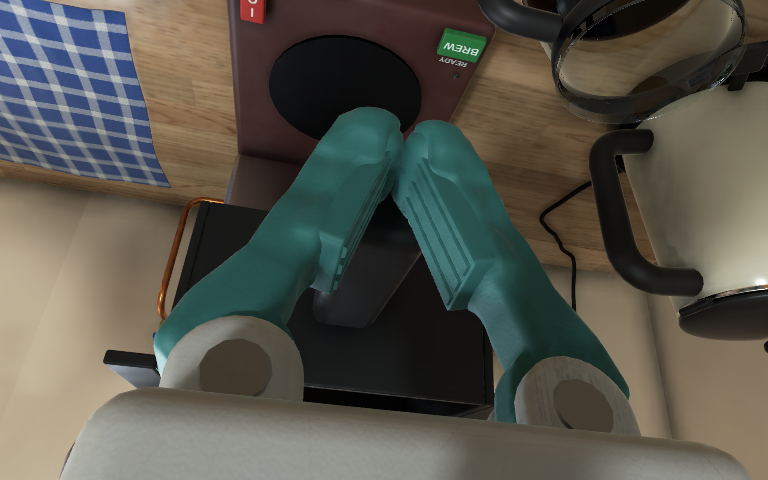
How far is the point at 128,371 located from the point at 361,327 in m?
0.084

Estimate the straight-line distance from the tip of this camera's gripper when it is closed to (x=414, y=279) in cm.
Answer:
9.3

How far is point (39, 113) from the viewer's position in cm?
57.1

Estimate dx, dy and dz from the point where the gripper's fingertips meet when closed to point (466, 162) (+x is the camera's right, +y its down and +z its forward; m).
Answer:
(0.015, 0.005, -0.014)

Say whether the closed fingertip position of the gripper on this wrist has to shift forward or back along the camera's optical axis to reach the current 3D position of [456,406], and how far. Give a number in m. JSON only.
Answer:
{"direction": "forward", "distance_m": 0.097}

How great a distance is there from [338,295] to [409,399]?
0.537 ft

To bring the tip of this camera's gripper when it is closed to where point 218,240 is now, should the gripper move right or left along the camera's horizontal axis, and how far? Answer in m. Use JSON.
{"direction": "left", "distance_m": 0.068}

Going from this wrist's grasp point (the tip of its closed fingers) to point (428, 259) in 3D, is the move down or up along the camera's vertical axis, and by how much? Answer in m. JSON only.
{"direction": "down", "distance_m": 0.026}

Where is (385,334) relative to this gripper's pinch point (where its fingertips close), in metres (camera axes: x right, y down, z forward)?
(-0.003, 0.059, 0.071)

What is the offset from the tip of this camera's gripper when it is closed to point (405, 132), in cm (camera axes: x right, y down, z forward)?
(1.8, -8.6, 37.7)

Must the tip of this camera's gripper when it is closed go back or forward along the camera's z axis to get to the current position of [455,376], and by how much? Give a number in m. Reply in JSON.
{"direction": "forward", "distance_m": 0.070}

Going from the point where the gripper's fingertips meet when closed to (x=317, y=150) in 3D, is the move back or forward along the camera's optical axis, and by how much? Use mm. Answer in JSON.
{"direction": "back", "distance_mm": 19}

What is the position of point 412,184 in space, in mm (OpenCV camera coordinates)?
(6, -12, 111)

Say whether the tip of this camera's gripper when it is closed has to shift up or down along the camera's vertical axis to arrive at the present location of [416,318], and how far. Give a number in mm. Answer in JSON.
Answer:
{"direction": "down", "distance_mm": 53}

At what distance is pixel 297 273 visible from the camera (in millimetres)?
82

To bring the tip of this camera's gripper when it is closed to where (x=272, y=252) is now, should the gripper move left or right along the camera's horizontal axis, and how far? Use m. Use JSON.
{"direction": "left", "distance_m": 0.022}

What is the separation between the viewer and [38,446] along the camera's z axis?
57.9 cm

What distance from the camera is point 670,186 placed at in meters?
0.434

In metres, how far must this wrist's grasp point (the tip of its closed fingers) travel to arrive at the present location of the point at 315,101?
0.363
